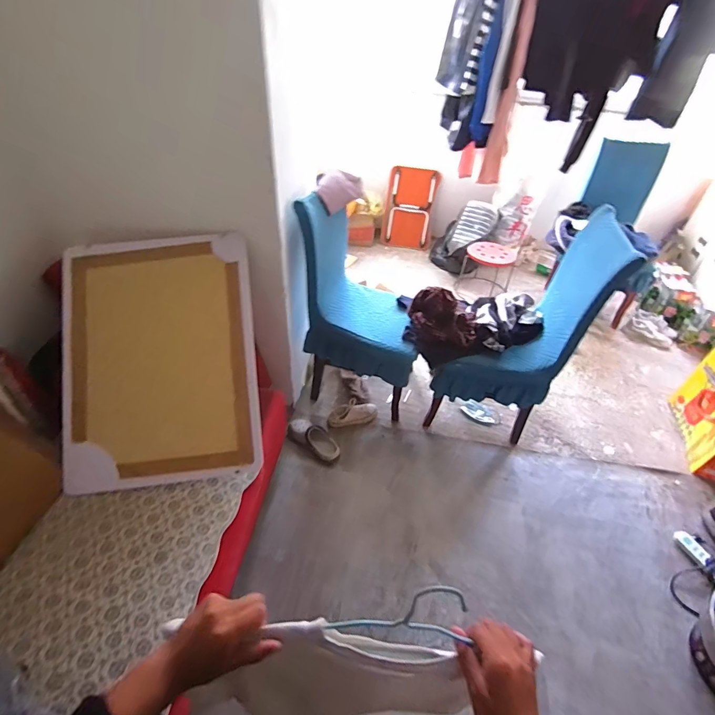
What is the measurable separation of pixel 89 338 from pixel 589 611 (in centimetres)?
190.1

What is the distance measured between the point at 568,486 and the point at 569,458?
135 mm

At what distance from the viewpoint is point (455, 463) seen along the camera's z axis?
177.3 cm

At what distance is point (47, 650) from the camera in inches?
34.41

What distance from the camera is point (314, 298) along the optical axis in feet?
5.352

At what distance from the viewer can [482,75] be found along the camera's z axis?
174.7 cm

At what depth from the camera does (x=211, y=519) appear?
112.3 cm

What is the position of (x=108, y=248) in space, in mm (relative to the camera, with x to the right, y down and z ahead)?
(-799, -348, 1272)

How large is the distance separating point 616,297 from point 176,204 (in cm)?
247.1

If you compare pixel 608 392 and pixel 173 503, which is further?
pixel 608 392

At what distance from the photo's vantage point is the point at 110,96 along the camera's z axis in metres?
1.020

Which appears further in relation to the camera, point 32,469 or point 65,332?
point 65,332

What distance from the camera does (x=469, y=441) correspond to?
1.883m

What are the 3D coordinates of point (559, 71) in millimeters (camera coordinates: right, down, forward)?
(918, -1301, 1809)

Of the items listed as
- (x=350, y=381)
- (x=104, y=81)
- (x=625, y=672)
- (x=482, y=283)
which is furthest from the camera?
(x=482, y=283)

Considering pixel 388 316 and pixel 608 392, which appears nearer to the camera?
pixel 388 316

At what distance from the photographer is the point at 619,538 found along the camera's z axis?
160.3cm

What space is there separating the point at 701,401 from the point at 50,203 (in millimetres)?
2683

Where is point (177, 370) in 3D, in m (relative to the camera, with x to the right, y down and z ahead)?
(-0.583, 0.043, 1.287)

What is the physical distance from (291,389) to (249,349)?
1.958ft

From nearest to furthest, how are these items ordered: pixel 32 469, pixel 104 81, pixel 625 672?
1. pixel 104 81
2. pixel 32 469
3. pixel 625 672

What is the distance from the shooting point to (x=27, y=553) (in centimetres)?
101.5

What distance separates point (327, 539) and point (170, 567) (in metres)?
0.625
